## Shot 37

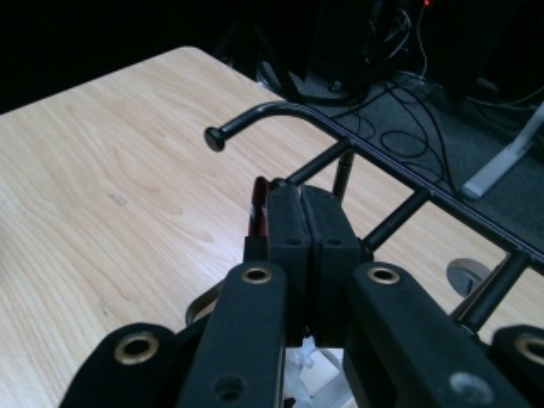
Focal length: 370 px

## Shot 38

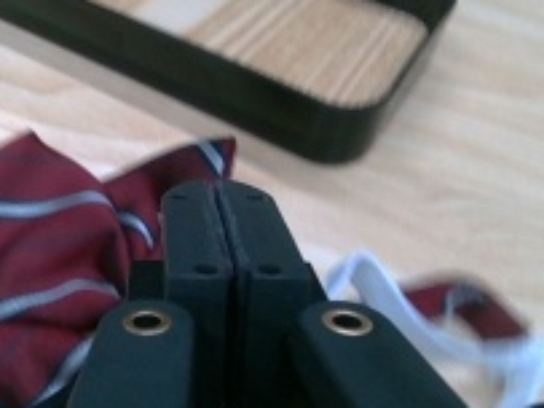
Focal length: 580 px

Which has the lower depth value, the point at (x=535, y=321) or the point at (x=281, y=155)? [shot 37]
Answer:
The point at (x=535, y=321).
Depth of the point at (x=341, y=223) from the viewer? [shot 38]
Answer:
Approximately 20.8cm.
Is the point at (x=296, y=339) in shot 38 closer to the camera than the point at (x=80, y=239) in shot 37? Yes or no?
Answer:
Yes.
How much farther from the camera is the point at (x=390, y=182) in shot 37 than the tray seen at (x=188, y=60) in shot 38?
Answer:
22.3cm.
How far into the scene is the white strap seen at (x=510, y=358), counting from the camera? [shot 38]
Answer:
Approximately 18.3cm.
